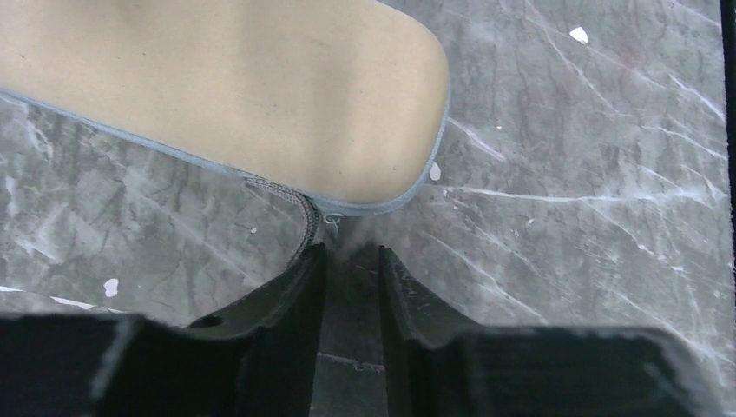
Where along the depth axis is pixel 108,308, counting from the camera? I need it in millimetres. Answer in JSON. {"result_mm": 148}
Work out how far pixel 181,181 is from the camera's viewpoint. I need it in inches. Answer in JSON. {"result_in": 6.4}
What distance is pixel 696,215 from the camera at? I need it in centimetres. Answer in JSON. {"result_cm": 16.5}
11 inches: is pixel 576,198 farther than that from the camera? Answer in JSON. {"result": false}
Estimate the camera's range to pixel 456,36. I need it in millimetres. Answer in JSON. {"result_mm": 185}
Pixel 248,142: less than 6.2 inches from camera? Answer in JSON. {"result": true}
